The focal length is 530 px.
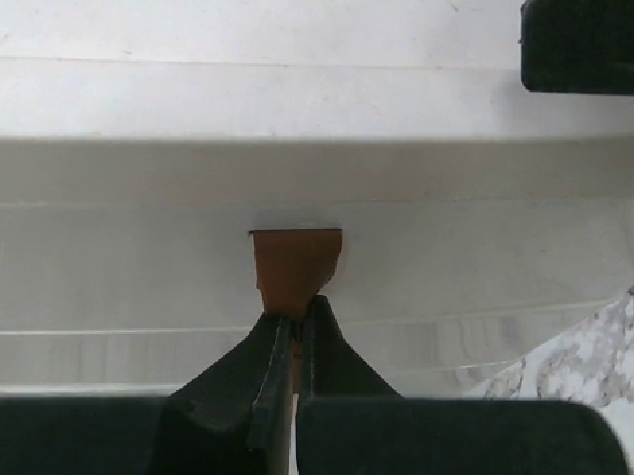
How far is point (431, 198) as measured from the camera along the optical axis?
0.11 metres

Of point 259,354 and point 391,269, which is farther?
point 391,269

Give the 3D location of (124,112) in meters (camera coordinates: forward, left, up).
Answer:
(0.088, 0.032, 0.021)

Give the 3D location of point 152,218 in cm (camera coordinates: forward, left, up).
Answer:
(11.0, 3.4, 0.4)

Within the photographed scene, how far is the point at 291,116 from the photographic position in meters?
0.09

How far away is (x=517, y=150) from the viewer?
9.5 cm

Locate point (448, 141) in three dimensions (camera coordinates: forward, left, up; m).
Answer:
(0.092, -0.023, 0.017)

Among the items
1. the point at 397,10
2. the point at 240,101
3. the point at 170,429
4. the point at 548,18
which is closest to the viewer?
the point at 170,429

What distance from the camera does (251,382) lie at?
86mm

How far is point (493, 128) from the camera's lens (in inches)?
3.63

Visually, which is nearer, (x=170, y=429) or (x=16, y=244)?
(x=170, y=429)

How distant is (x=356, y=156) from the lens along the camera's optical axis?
9.3cm

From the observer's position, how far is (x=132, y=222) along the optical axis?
112 mm

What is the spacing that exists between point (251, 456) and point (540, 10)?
0.222ft

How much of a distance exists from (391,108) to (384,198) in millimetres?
21

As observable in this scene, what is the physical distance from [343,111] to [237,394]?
50 millimetres

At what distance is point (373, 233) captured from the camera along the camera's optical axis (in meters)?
0.12

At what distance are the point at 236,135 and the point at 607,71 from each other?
0.06 metres

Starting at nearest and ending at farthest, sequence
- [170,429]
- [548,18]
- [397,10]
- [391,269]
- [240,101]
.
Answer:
[170,429], [548,18], [240,101], [397,10], [391,269]

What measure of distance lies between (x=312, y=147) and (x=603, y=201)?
0.07 meters

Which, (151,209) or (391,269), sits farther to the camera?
(391,269)

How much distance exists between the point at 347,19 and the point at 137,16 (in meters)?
0.04

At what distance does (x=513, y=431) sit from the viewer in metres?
0.03
